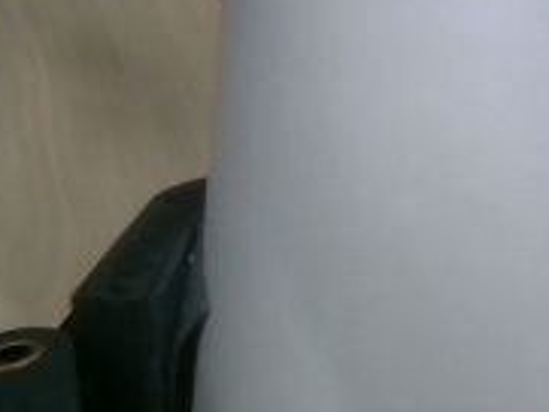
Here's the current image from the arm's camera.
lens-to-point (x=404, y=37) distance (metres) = 0.068
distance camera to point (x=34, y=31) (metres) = 0.289
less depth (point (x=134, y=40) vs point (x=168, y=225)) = point (x=168, y=225)
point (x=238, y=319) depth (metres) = 0.066
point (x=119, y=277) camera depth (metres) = 0.071
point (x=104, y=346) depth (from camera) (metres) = 0.068
